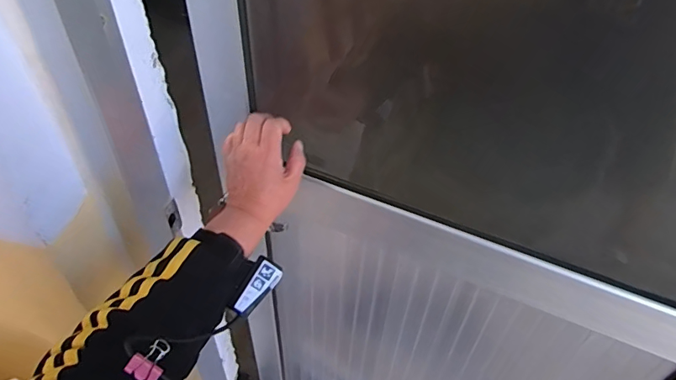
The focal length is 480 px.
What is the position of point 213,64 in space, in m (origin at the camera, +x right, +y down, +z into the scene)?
(-0.160, -0.162, 0.620)

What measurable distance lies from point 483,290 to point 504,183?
51.8cm

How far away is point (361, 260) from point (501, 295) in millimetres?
213

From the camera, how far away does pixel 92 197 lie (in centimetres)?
53.1

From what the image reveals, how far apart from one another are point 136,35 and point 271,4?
0.192m

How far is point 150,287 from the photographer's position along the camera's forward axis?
46.0cm

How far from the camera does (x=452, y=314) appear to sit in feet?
2.359

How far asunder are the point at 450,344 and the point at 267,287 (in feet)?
1.255

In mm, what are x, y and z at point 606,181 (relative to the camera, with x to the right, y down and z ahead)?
(558, -18, 1002)

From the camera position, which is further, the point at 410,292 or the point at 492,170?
the point at 492,170

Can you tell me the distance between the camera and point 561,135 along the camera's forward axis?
41.44 inches

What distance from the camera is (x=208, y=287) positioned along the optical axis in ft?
1.655

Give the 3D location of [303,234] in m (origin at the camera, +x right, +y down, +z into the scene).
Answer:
(-0.057, 0.073, 0.782)

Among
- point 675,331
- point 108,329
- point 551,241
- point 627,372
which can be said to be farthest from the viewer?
point 551,241

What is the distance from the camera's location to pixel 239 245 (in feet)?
1.741

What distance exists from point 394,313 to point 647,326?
357 millimetres

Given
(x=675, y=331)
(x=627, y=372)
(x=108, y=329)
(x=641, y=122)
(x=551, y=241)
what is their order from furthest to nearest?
(x=551, y=241)
(x=641, y=122)
(x=627, y=372)
(x=675, y=331)
(x=108, y=329)

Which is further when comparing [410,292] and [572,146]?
[572,146]

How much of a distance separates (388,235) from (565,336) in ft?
0.878

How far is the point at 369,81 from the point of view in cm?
101.1

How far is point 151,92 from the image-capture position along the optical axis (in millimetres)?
590

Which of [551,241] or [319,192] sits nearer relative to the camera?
[319,192]

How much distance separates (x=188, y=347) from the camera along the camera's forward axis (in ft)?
1.568
